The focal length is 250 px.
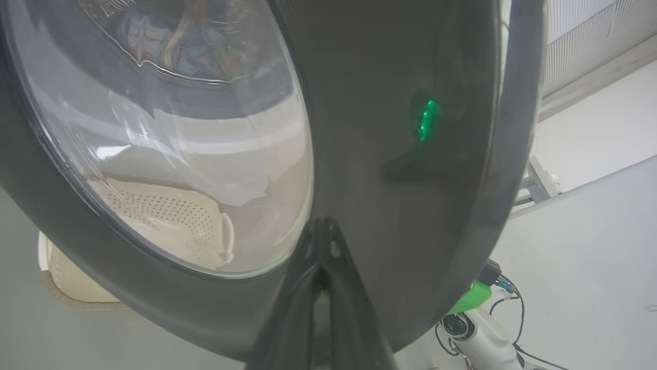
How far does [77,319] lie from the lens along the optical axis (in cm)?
41.7

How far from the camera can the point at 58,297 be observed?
40.9 cm

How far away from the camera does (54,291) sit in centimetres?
40.6

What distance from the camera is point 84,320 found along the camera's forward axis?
423 millimetres

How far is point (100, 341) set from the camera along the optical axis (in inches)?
16.64

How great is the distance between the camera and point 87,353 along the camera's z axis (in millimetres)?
401
